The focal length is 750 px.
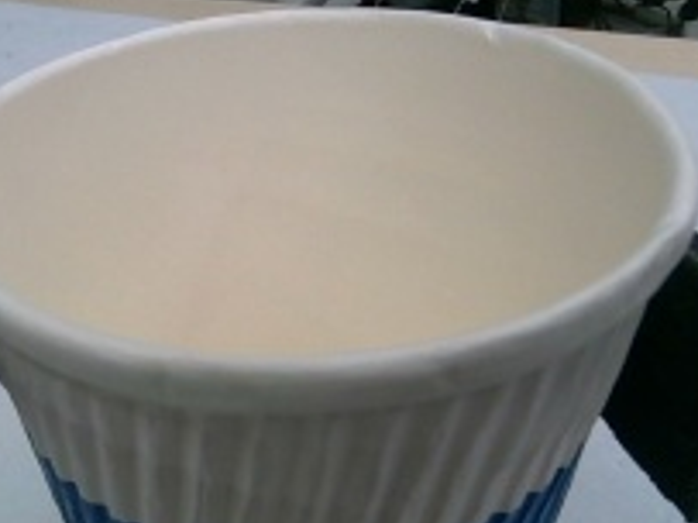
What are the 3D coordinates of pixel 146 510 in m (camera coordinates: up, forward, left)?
(-0.023, 0.066, 0.018)

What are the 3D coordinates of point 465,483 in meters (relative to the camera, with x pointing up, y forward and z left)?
(-0.019, 0.066, -0.010)

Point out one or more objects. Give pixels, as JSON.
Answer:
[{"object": "cup", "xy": [307, 239]}]

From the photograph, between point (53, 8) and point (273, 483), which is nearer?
point (273, 483)

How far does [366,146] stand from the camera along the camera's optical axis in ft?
0.33

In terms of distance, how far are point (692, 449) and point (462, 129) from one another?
0.145ft

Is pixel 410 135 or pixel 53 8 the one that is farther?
pixel 53 8

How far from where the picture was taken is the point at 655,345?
0.09 metres

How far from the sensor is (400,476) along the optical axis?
62 millimetres

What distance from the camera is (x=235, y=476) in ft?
0.20

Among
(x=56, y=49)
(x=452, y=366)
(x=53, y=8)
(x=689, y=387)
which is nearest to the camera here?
(x=452, y=366)

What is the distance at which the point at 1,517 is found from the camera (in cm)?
17.1

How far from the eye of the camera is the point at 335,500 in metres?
0.06

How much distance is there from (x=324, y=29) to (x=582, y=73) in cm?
3.1

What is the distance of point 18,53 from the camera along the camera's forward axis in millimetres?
411

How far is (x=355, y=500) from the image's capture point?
0.208ft

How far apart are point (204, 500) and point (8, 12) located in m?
0.50

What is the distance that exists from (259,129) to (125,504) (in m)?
0.05
